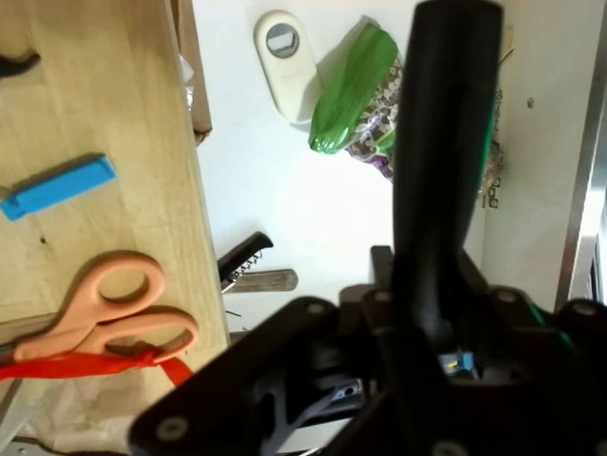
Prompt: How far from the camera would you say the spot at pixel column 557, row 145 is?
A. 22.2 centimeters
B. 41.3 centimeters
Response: B

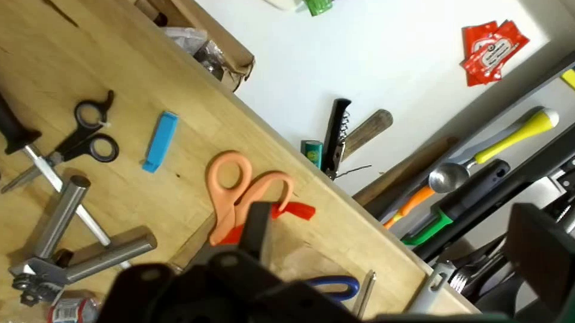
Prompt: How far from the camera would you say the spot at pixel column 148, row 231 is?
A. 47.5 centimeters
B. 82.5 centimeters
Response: A

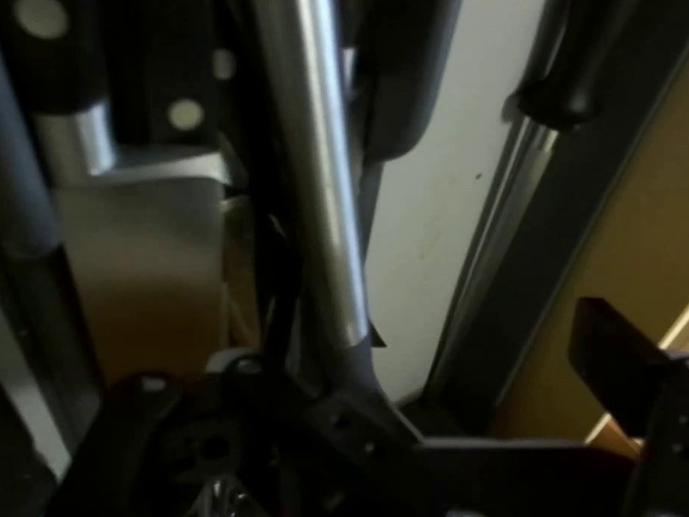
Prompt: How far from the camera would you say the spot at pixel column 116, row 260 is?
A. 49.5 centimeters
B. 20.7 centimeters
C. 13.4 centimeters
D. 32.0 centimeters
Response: C

